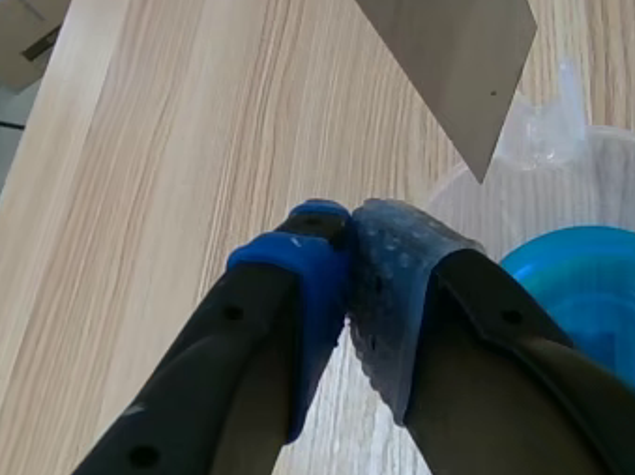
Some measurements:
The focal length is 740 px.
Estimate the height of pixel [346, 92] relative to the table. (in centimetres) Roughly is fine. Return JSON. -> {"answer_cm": 0}
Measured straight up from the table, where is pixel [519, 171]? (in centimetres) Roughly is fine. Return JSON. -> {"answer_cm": 7}
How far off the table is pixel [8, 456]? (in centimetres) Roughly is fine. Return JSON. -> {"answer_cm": 0}
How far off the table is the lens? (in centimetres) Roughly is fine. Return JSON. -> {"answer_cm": 28}
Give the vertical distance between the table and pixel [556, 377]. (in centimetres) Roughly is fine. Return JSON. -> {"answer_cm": 20}
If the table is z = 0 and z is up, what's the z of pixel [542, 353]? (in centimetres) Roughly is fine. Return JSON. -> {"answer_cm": 20}
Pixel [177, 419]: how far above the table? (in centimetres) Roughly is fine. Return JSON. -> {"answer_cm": 22}
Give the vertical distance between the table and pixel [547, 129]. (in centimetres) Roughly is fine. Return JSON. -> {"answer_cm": 8}
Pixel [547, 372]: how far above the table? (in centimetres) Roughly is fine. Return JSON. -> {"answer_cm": 20}
